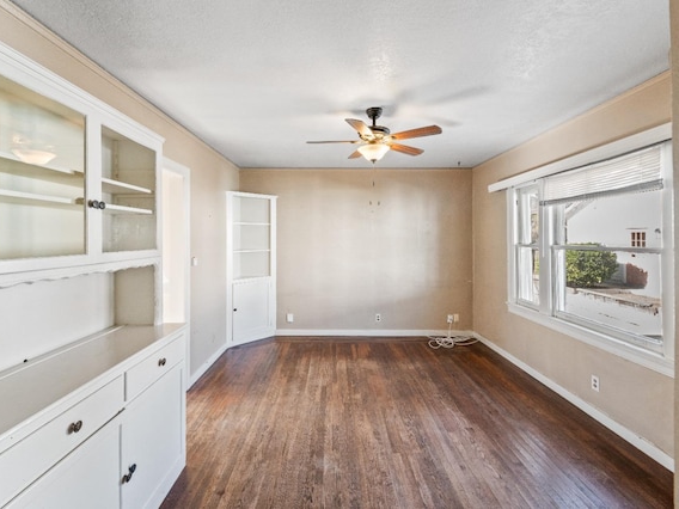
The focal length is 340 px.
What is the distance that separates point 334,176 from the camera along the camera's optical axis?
5.25 metres

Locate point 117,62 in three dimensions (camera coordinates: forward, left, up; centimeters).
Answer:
(212, 137, 118)

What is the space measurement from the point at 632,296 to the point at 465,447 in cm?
174

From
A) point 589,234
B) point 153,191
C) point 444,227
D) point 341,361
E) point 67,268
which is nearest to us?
point 67,268

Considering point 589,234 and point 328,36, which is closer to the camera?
point 328,36

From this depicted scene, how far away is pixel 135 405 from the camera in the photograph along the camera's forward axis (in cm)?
168

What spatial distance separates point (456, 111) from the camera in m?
2.94

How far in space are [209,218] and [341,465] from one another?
3.03 meters

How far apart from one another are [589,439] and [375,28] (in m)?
3.14

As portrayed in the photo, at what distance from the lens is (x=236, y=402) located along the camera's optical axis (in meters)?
3.15

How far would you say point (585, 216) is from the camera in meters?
3.16

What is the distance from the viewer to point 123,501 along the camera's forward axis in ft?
5.15

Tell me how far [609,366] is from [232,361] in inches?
147

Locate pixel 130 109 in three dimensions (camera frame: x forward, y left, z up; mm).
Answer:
(2505, 1521, 1059)

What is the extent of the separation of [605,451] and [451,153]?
10.9 feet

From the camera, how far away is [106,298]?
7.06 ft

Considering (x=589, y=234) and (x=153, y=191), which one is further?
(x=589, y=234)

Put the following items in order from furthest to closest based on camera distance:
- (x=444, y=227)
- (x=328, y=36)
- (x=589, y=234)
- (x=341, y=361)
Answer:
(x=444, y=227)
(x=341, y=361)
(x=589, y=234)
(x=328, y=36)

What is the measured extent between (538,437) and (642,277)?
1435 millimetres

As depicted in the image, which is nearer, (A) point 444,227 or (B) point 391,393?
(B) point 391,393

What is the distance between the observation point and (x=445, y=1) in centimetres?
159

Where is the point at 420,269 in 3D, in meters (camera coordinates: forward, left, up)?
(5.27, -1.23, -0.23)

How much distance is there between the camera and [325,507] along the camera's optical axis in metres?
1.91
